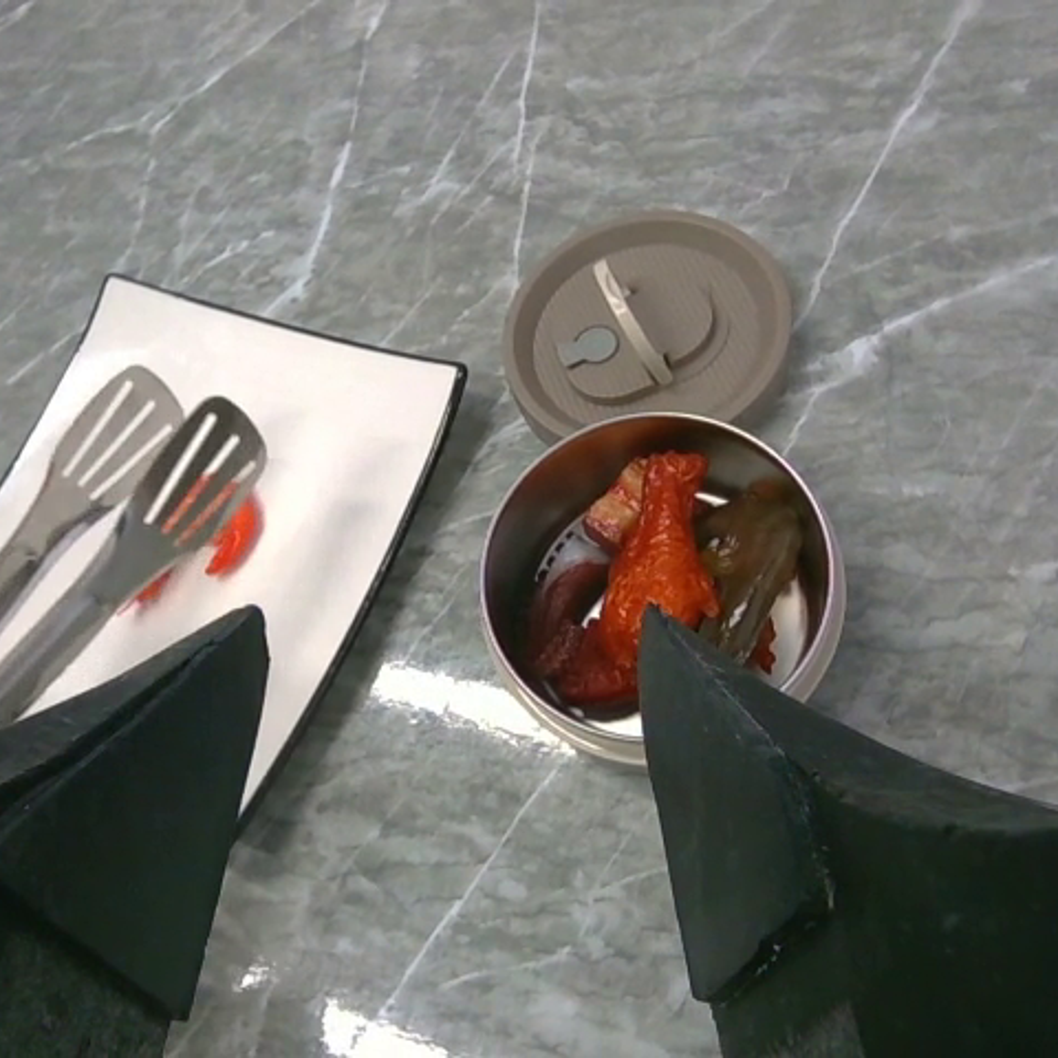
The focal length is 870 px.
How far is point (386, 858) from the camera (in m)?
0.31
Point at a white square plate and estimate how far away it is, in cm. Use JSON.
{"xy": [351, 417], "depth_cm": 37.3}
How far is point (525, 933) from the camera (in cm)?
28.9
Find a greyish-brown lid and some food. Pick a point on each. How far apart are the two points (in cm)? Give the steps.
Greyish-brown lid: pixel (660, 309), depth: about 35.1 cm
Food: pixel (713, 567), depth: about 27.7 cm
Offset across the image: about 10.1 cm
Depth offset = 35.1 - 27.7 = 7.4 cm
Distance = sqrt(offset across the image^2 + depth offset^2) = sqrt(10.1^2 + 7.4^2) = 12.5 cm
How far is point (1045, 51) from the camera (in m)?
0.36
